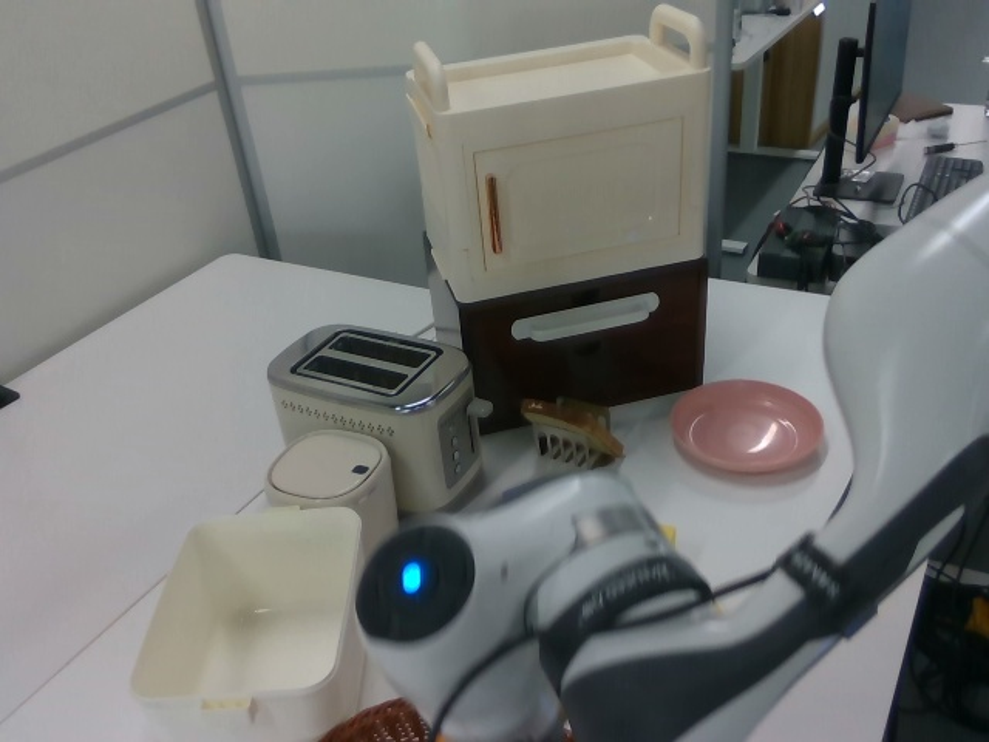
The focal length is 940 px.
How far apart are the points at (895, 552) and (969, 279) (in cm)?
14.1
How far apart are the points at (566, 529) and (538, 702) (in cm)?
12.5
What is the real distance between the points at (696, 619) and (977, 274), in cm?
22.2
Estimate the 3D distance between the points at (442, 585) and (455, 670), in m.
0.045
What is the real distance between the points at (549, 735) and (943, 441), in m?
0.317
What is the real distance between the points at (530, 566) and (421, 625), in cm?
6.6
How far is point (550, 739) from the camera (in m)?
0.622
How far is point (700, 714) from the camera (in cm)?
44.5
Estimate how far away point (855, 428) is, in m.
0.484
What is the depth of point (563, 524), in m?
0.508
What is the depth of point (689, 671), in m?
0.451
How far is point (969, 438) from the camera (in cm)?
45.9
